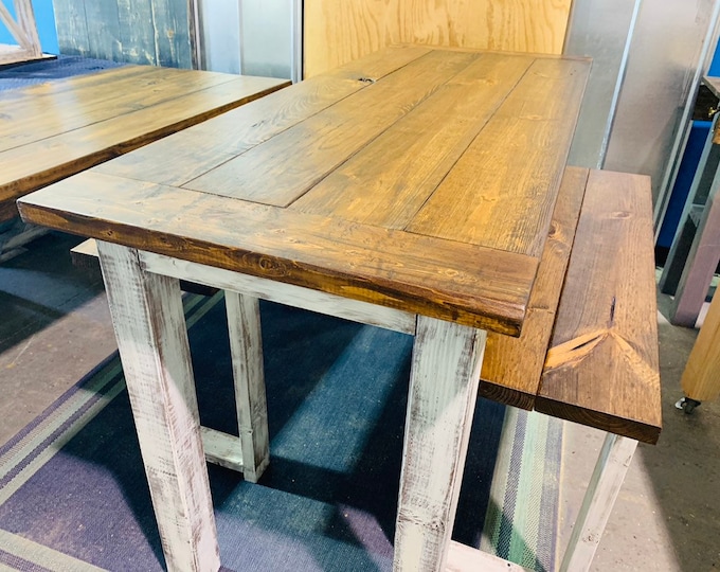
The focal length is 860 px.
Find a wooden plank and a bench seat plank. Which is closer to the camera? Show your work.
Wooden plank: pixel (294, 248), depth ≈ 127.6 cm
Bench seat plank: pixel (608, 317), depth ≈ 163.7 cm
Depths: 127.6 < 163.7
Answer: wooden plank
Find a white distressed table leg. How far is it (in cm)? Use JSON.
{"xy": [436, 441], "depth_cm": 139.1}
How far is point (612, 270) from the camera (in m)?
1.801
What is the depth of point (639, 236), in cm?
196.8
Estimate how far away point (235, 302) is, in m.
1.919
